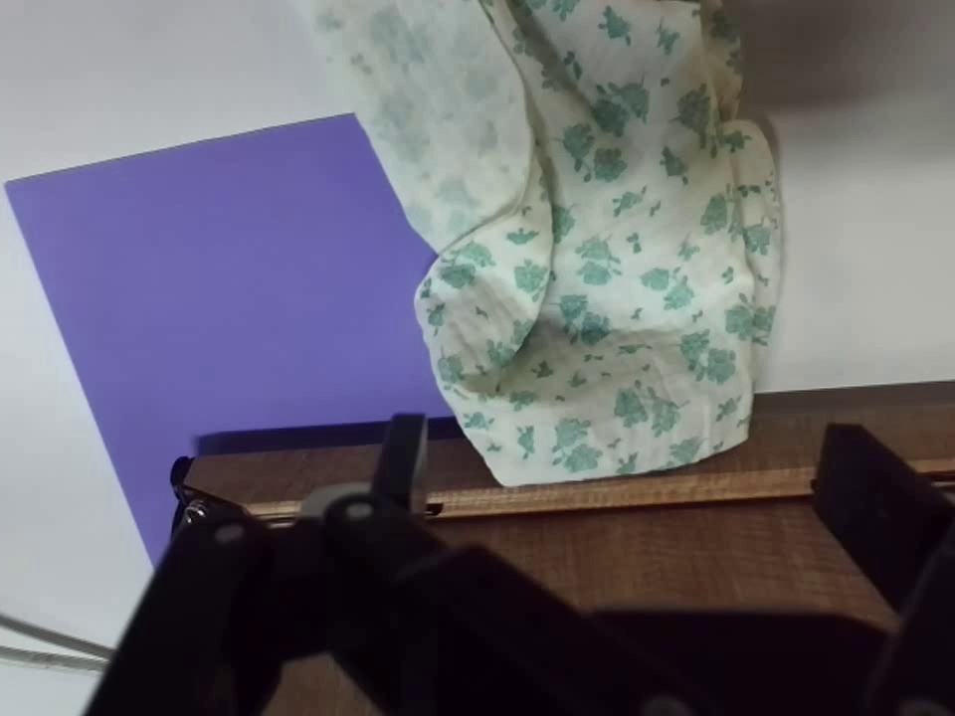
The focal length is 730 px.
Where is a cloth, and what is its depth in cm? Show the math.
Position in the image: (580, 170)
Endpoints: (434, 248), (770, 155)
Size in pixels = √((770 - 434)² + (248 - 155)²) = 349 px
Real size ≈ 13.9 cm
Depth = focal length · real size / size in pixels = 730 · 13.9 / 349 = 29.1 cm
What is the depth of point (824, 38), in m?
0.287
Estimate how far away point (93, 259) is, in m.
0.326
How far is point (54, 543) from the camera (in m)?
0.378
